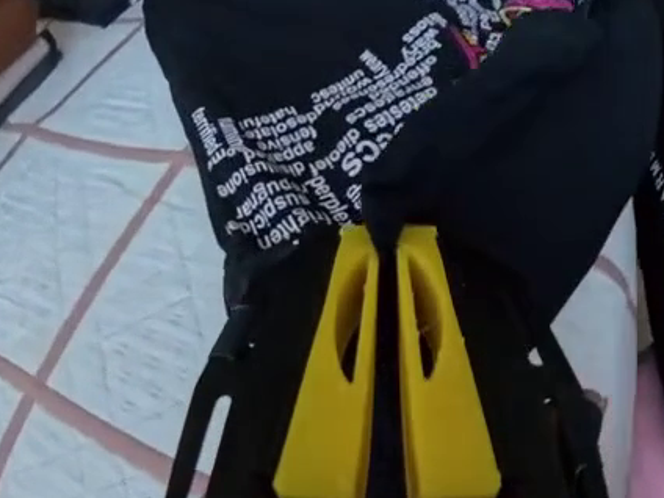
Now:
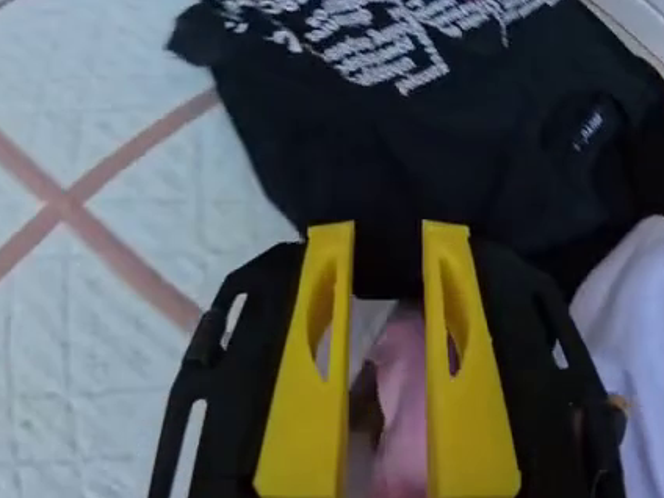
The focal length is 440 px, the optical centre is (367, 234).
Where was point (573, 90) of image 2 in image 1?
out of view
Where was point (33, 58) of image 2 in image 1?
[182, 353]
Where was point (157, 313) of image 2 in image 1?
out of view
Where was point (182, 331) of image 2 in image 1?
out of view
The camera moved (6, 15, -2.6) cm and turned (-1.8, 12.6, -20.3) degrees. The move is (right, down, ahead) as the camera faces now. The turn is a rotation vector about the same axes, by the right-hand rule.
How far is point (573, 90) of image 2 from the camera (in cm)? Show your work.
Same point in image 1: out of view, so can't triangulate
Estimated depth ≈ 52.4 cm
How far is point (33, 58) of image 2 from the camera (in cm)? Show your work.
Same point in image 1: (182, 353)
Lens distortion: too large to triangulate
Estimated depth ≈ 26.8 cm
